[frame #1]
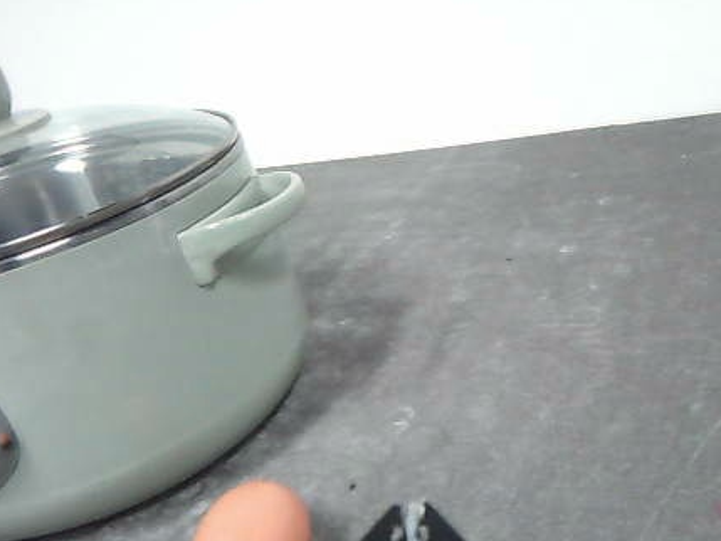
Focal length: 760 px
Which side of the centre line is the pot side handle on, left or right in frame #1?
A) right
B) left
B) left
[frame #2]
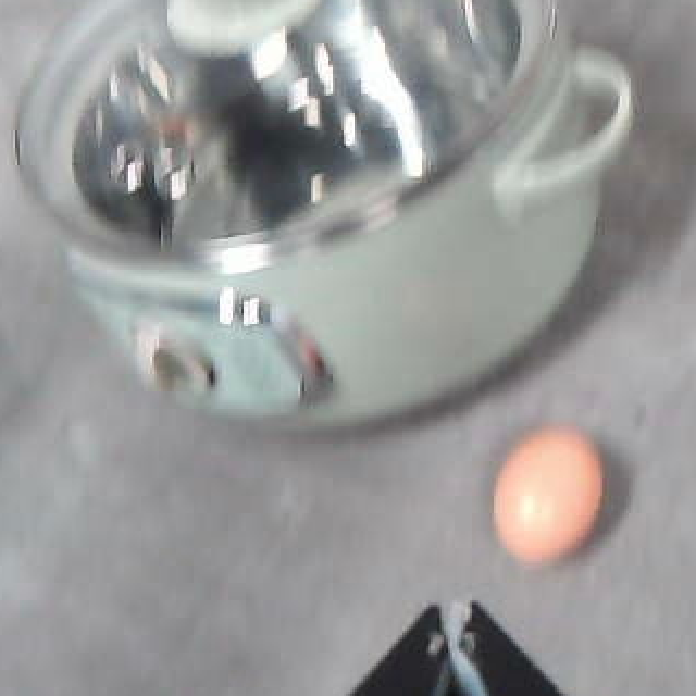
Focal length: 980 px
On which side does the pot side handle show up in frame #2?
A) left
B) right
B) right
